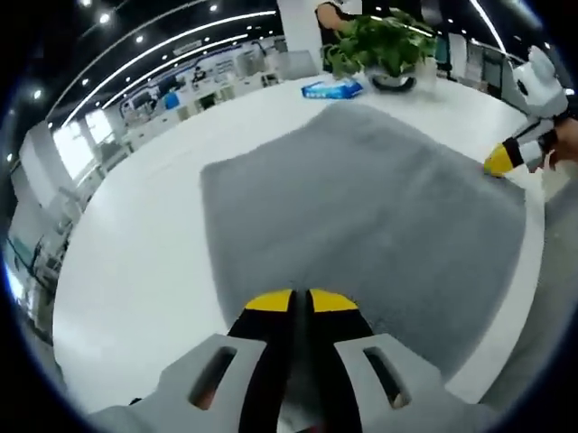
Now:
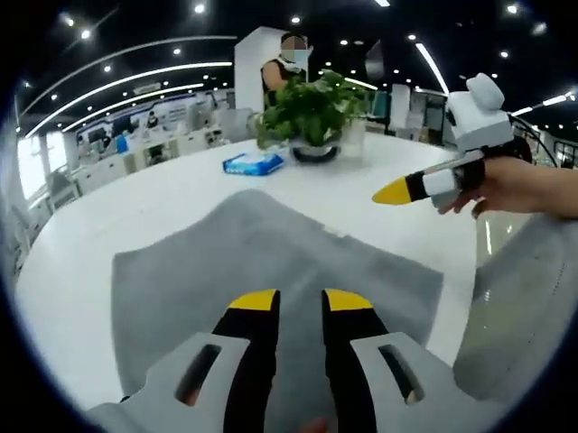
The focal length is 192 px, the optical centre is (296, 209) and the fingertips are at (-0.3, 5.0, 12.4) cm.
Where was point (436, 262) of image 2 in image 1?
[517, 181]
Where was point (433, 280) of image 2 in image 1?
[518, 194]
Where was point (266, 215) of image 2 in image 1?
[377, 118]
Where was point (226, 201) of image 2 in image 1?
[326, 109]
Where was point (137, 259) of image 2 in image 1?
[233, 167]
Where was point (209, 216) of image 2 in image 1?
[311, 123]
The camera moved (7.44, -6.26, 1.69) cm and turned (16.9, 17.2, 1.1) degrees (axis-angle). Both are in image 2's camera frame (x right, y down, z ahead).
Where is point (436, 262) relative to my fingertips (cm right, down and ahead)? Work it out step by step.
Same point in image 1: (517, 181)
Lens distortion: too large to triangulate
Depth: about 21.4 cm
Right of the camera: about 20.3 cm
Down from the camera: about 7.7 cm
From the fingertips = (right, down, depth) - fingertips = (20.3, 7.7, 21.4) - (-0.3, 5.0, 12.4) = (20.6, 2.7, 9.0) cm
Between the fingers? no
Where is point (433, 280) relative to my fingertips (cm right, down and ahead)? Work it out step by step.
Same point in image 1: (518, 194)
Lens distortion: too large to triangulate
Depth: about 18.6 cm
Right of the camera: about 17.6 cm
Down from the camera: about 9.2 cm
From the fingertips = (right, down, depth) - fingertips = (17.6, 9.2, 18.6) - (-0.3, 5.0, 12.4) = (17.9, 4.2, 6.2) cm
Between the fingers? no
